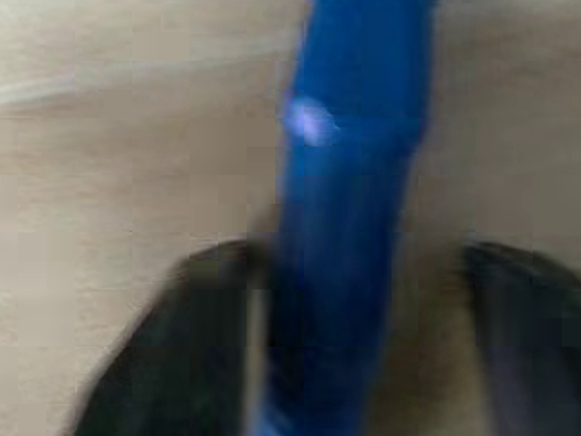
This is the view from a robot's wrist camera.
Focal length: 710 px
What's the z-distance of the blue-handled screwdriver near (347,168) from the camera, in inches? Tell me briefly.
The blue-handled screwdriver near (347,168) sits 3.7 inches from the camera.
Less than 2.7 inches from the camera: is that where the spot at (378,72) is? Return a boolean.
false
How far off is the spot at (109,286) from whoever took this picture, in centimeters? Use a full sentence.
In camera coordinates, the spot at (109,286) has a depth of 11.7 centimeters.
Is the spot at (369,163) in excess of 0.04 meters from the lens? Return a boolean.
true
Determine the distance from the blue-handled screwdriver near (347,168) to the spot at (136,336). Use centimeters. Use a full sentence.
The actual distance between the blue-handled screwdriver near (347,168) and the spot at (136,336) is close to 3.4 centimeters.
